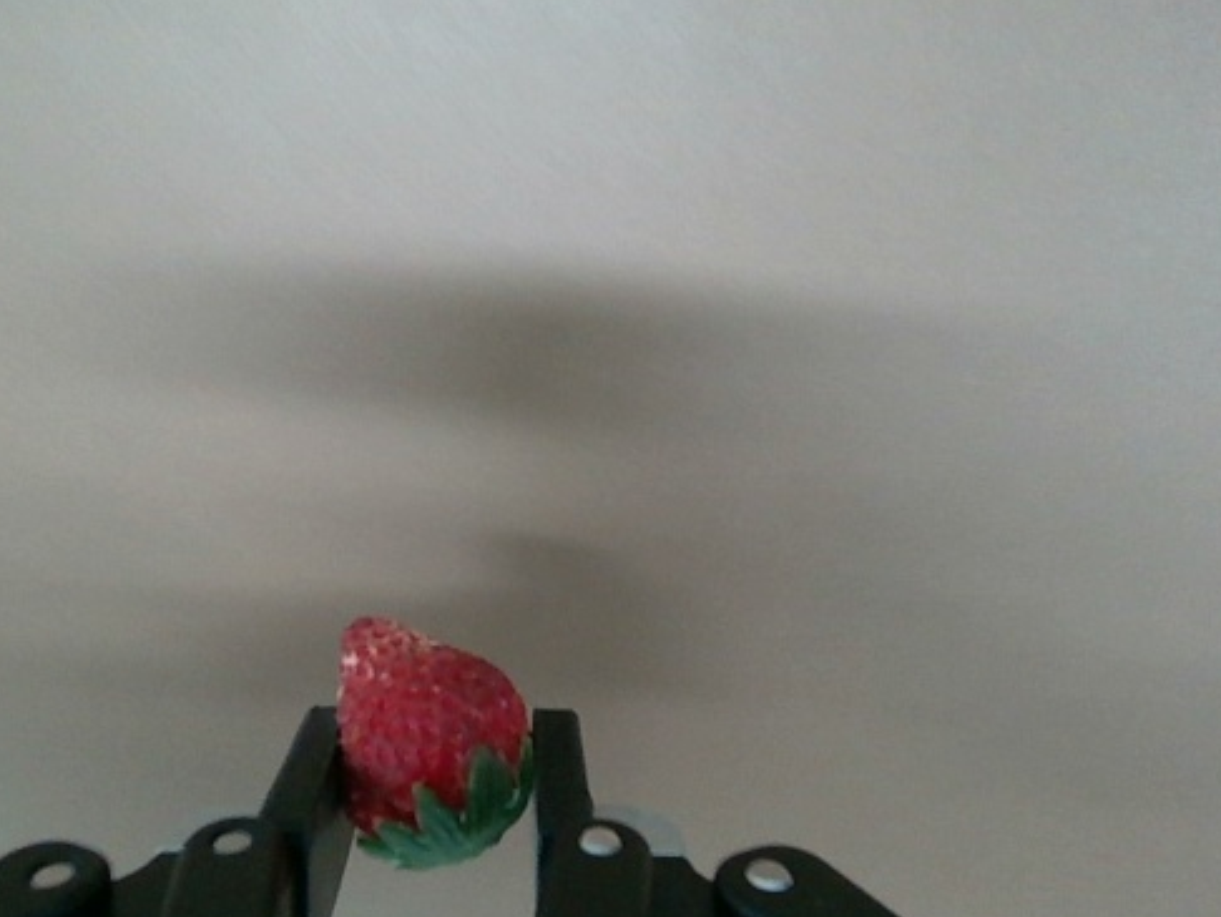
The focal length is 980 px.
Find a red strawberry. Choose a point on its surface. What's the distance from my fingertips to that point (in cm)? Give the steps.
Where the fingertips would meet: at (439, 765), depth ≈ 16.4 cm
Red strawberry: at (433, 724), depth ≈ 13.9 cm
Forward = object depth − fingertip depth = 13.9 − 16.4 = -2.5 cm
Right of the fingertips ≈ 0.1 cm
Down from the fingertips ≈ -1.5 cm
Total distance = √(forward² + right² + down²) = √((-2.5)² + 0.1² + (-1.5)²) = 2.9 cm
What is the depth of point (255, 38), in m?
0.21
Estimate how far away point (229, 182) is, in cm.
22.3
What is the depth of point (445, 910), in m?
0.27
